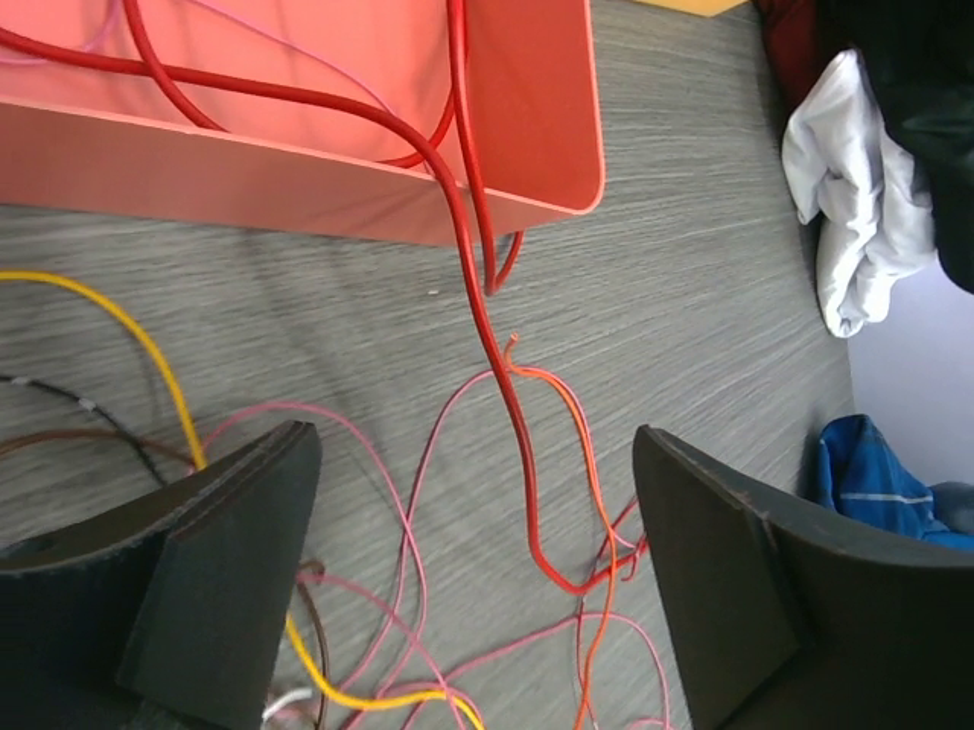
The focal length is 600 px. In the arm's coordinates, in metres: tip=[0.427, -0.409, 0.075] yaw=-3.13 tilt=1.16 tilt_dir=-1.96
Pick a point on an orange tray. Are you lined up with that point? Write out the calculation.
Orange tray: pixel (93, 140)
Where the gripper would land if lowered vertically: (367, 442)
Gap right in the picture ~ -0.084 m
Gap up in the picture ~ 0.049 m
Picture right, in the arm's axes = (cos(yaw), sin(yaw)) = (cos(-3.13), sin(-3.13)) = (-1.000, -0.012)
Picture up, in the arm's axes = (-sin(yaw), cos(yaw)) = (0.012, -1.000)
Move = gap right * picture right + gap up * picture up = -0.084 * (-1.000, -0.012) + 0.049 * (0.012, -1.000) = (0.085, -0.048) m
New position = tip + move = (0.427, -0.409) + (0.085, -0.048) = (0.512, -0.457) m
Length of the move = sqrt(0.085**2 + (-0.048)**2) = 0.098 m
Lined up (within 0.02 m)? 0.098 >= 0.02, so no
